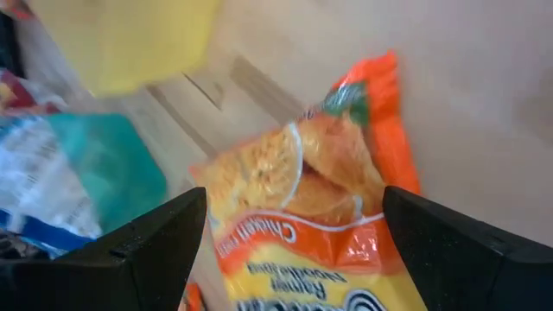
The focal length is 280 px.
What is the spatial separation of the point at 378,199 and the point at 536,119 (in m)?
0.056

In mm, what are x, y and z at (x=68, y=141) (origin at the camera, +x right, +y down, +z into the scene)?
(-185, -12, 250)

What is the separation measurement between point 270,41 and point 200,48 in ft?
0.209

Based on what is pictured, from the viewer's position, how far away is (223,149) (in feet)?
0.672

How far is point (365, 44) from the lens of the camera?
119 mm

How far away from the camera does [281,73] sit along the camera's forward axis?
15.3cm

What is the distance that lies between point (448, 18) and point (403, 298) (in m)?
0.103

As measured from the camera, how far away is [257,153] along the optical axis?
0.434ft

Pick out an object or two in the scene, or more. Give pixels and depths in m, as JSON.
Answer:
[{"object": "orange packet", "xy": [320, 207], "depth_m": 0.113}]

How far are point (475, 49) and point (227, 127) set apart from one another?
143mm

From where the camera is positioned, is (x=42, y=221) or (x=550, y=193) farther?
(x=42, y=221)

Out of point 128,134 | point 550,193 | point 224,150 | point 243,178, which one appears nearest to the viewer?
point 550,193

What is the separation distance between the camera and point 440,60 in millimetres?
103

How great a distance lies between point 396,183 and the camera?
10.9 centimetres

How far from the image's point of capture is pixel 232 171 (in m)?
0.144

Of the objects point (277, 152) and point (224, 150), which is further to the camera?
point (224, 150)

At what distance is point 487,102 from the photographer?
9.6 cm

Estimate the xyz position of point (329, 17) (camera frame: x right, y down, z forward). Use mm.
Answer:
(25, -62, 127)
